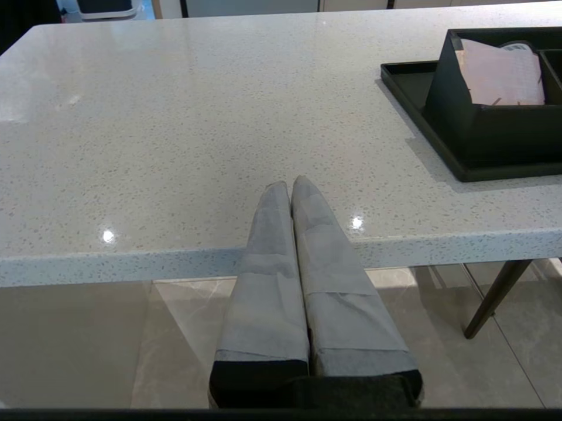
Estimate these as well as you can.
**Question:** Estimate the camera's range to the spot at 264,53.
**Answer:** Roughly 60.7 centimetres.

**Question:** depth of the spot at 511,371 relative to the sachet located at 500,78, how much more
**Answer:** Roughly 74.1 centimetres.

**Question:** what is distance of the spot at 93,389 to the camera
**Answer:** The camera is 79.9 centimetres from the spot at 93,389.

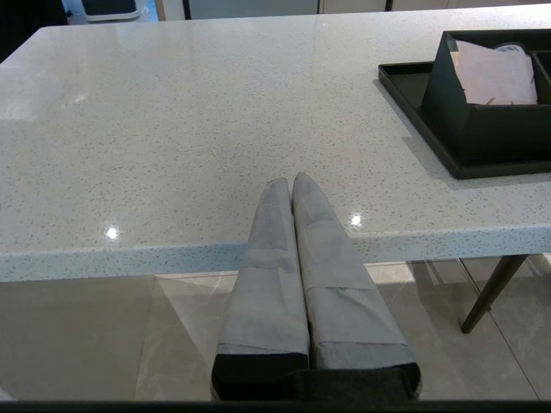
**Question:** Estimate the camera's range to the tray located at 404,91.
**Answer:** Roughly 51.5 centimetres.

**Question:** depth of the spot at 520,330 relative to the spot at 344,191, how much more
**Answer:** Roughly 82.0 centimetres.

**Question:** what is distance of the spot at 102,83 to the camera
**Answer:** The camera is 52.9 centimetres from the spot at 102,83.

